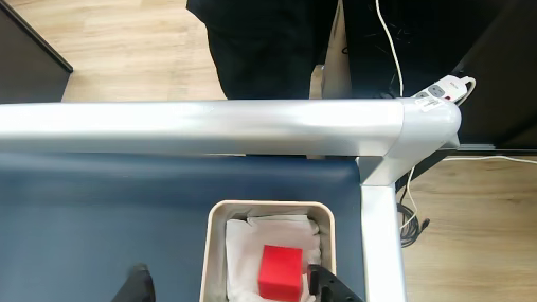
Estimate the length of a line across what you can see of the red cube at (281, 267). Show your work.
True span ≈ 3.3 cm
Opposite edges: (278, 301), (284, 247)
Apparent span = √((284 - 278)² + (301 - 247)²) = 54 px
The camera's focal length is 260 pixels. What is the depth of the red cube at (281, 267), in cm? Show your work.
Depth = focal length · true span / apparent span = 260 · 3.3 / 54 = 15.9 cm
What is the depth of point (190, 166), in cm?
25.7
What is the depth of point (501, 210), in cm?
94.4
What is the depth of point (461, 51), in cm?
57.5
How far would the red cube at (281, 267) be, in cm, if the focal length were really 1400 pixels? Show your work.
Depth = focal length · true span / apparent span = 1400 · 3.3 / 54 = 85.6 cm
